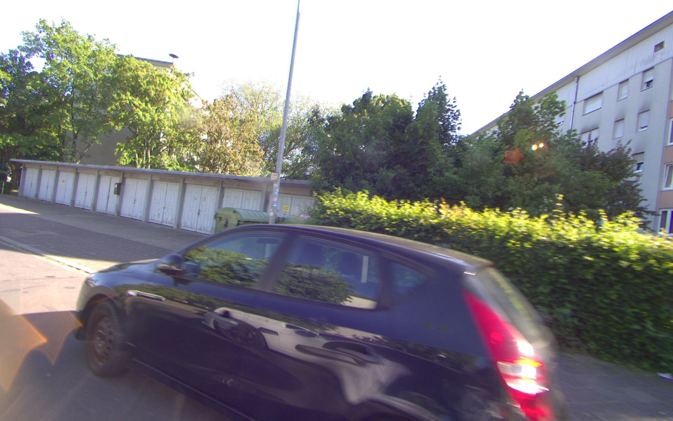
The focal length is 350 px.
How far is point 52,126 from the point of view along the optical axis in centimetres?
3557

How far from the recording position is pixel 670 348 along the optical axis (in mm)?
4706

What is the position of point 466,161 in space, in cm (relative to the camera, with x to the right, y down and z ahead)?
(460, -202, 1240)

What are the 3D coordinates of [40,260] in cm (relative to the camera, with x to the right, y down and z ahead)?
(-614, 81, 713)

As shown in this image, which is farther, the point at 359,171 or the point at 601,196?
the point at 359,171

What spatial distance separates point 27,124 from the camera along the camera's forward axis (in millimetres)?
35506

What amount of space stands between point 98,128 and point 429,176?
105ft

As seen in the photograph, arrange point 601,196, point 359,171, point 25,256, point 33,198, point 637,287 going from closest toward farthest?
point 637,287, point 25,256, point 601,196, point 359,171, point 33,198

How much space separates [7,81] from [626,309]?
40911 millimetres

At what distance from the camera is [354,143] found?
37.5 feet

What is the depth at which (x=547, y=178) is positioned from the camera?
1057 centimetres

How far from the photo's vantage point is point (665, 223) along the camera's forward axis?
20793 mm

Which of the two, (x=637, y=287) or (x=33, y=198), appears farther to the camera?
(x=33, y=198)

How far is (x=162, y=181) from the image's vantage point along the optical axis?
61.8 feet

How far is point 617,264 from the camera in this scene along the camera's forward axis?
510 cm

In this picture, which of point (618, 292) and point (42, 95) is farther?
point (42, 95)

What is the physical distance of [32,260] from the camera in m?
7.01

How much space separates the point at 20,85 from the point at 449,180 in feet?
124

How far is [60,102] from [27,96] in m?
2.97

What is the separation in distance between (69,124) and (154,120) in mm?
13423

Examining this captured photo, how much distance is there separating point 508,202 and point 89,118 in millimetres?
36196

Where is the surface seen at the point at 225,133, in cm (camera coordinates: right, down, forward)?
(-875, -641, 2681)

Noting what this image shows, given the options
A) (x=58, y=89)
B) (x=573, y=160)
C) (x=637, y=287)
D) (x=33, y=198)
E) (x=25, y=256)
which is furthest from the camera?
(x=58, y=89)
